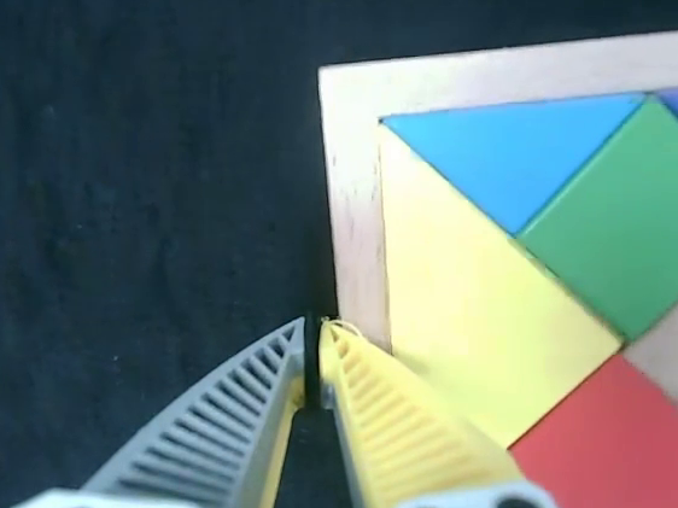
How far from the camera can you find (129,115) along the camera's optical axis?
0.366ft

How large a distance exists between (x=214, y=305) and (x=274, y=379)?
2.6 cm

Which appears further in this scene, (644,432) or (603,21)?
(644,432)

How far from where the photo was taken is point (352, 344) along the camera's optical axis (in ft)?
0.370

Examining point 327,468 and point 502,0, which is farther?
point 327,468

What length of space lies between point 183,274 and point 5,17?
0.061m

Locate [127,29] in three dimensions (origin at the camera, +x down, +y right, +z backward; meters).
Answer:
(-0.043, -0.041, -0.106)

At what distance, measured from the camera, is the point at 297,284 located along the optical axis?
4.81 inches

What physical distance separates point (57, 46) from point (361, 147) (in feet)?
0.205

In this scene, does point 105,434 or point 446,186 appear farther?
point 105,434

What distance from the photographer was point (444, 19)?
0.105 meters

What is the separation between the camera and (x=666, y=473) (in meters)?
0.128

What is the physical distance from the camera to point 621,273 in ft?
0.374

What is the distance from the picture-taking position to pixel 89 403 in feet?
0.433

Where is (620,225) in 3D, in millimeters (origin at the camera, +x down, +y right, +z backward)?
(-6, 57, -111)

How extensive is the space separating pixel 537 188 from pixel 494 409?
1.98 inches

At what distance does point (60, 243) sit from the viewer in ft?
0.393

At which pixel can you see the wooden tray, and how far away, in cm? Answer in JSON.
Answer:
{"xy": [352, 210], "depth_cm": 11.4}
